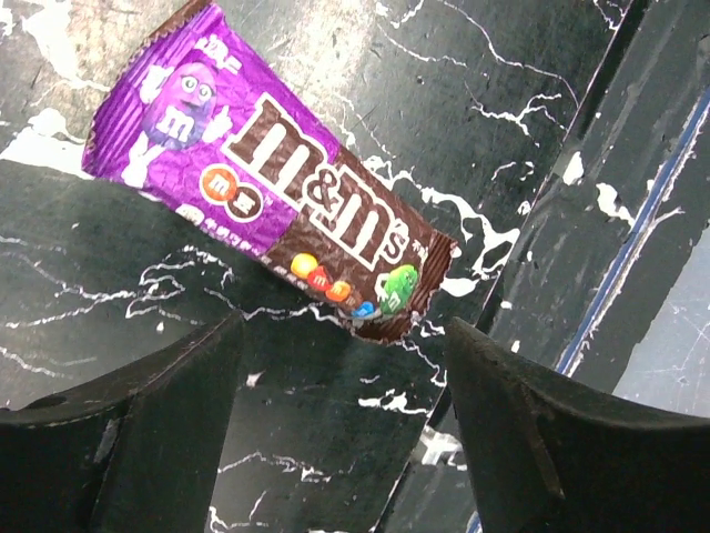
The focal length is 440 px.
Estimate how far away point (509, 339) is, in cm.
22.8
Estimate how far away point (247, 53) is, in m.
0.128
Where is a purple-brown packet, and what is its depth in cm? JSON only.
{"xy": [198, 128], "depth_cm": 12.3}
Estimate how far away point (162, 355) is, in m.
0.102
